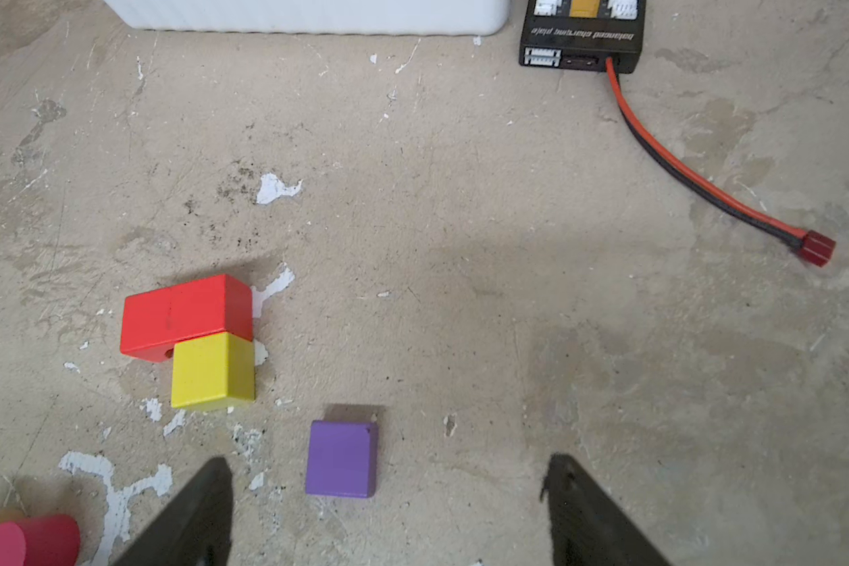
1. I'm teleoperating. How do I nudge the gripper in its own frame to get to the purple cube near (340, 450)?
Left by 0.019 m / down by 0.096 m / forward by 0.084 m.
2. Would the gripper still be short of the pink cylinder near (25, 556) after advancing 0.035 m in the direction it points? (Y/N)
Y.
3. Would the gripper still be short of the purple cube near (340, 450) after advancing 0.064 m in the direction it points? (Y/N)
Y.
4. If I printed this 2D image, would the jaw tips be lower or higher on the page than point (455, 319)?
Lower.
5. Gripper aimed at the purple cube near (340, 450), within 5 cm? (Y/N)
N.
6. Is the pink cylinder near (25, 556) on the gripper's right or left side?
Left.
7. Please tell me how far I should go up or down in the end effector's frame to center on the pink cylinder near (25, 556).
Down by 0.133 m.
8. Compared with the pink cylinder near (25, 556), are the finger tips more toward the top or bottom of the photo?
Top.
